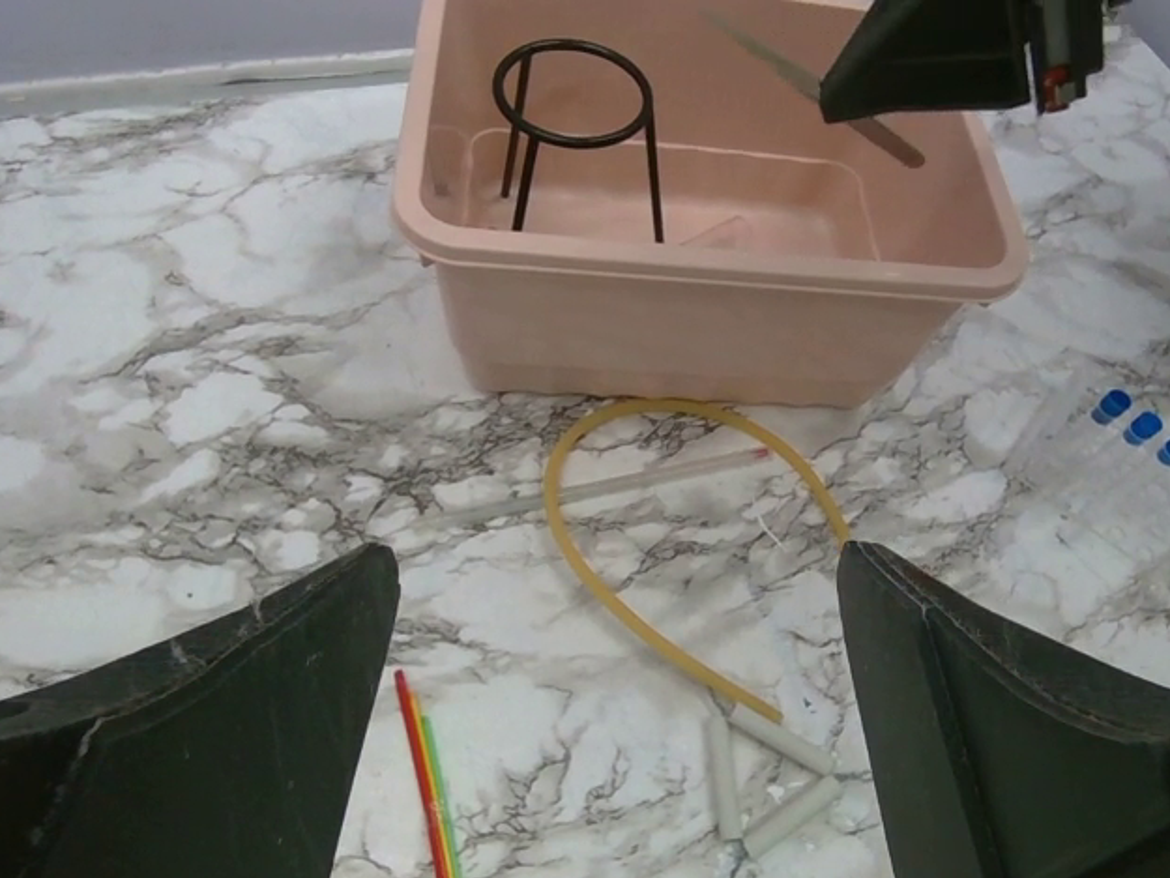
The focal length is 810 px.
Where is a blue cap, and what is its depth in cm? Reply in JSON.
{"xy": [1112, 407], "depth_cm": 42.1}
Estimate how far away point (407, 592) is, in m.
0.402
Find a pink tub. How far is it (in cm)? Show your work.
Location: (789, 341)
Opposite edges: (396, 187), (1013, 210)
Apparent size = sqrt((1013 - 396)**2 + (210 - 187)**2) = 617 px
Real size ~ 28.7 cm
Distance from the camera = focal length * real size / apparent size = 810 * 28.7 / 617 = 37.7 cm
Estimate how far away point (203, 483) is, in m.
0.412
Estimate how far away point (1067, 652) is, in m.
0.094
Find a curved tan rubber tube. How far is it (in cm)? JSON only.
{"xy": [633, 407], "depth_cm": 47.4}
